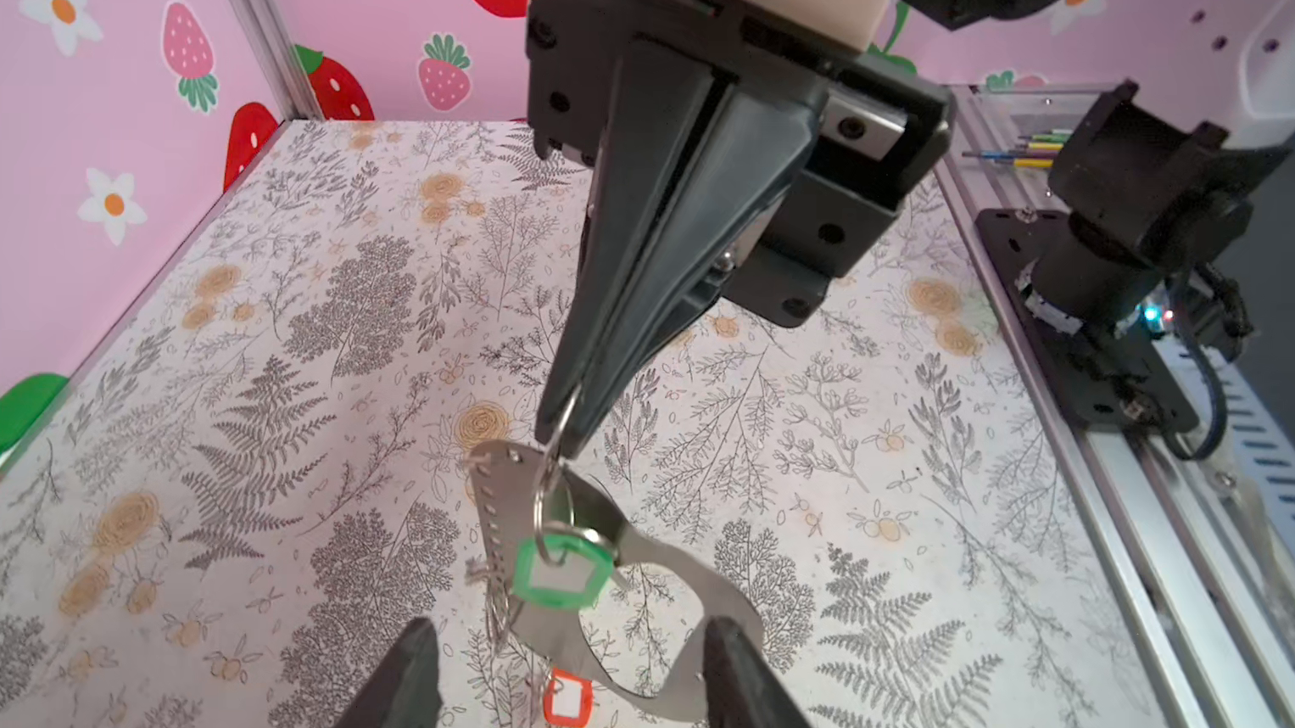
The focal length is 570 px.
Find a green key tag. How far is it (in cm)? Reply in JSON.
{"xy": [567, 584], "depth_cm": 12.0}
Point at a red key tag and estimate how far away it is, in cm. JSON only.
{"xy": [567, 701], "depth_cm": 29.0}
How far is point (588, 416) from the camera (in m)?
0.112
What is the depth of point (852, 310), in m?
0.443
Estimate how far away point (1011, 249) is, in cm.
45.7
